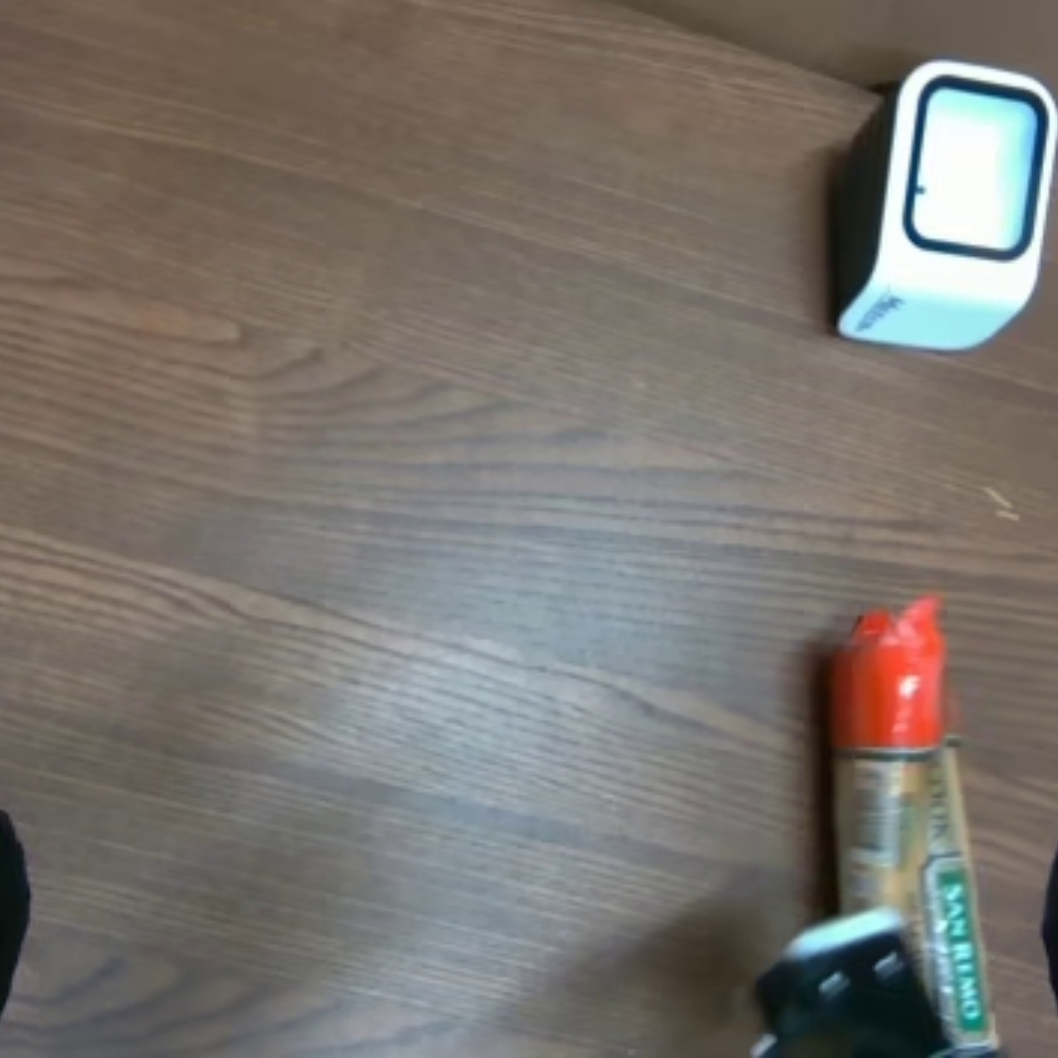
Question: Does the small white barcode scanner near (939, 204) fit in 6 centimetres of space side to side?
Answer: Nope.

